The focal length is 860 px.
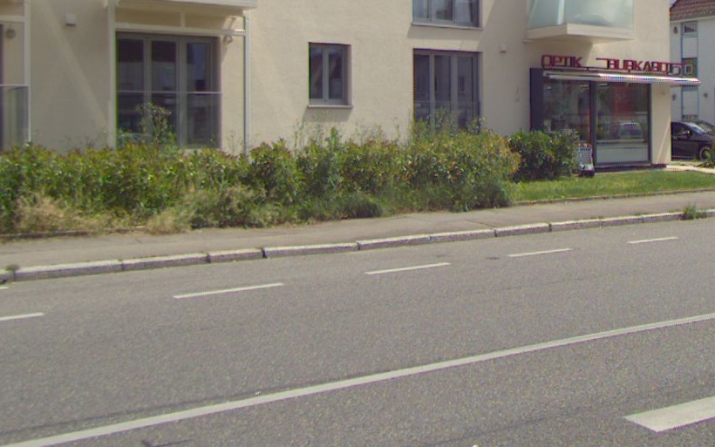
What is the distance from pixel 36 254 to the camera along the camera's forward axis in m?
9.96

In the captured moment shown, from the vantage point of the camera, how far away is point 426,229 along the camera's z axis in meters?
12.2

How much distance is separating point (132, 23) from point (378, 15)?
5.71 metres

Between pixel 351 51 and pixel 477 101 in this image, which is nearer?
pixel 351 51

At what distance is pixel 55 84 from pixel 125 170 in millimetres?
4602

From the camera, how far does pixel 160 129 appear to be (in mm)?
14545

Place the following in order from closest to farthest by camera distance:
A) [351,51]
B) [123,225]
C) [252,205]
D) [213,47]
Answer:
1. [123,225]
2. [252,205]
3. [213,47]
4. [351,51]

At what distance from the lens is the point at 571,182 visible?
16.9 metres

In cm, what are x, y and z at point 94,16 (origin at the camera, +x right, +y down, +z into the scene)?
(-474, -363, 1592)

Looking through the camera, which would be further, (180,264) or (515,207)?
(515,207)

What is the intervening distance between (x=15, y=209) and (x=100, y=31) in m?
5.67

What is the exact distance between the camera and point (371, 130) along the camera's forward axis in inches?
616

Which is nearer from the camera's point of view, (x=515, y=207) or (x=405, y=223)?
(x=405, y=223)

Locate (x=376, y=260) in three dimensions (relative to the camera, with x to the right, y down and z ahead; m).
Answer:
(0.23, 0.39, 9.95)

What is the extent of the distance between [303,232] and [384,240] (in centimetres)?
109

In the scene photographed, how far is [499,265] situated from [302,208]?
14.4ft

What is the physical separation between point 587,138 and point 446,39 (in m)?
5.22

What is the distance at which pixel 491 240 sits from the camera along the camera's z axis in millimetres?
11427

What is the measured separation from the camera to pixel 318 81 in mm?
18472

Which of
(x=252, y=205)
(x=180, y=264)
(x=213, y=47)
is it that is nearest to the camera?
(x=180, y=264)

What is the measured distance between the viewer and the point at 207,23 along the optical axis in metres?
16.9

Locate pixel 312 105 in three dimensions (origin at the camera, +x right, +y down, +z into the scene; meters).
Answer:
(-0.92, -2.40, 18.26)

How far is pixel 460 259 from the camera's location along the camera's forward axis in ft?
32.5
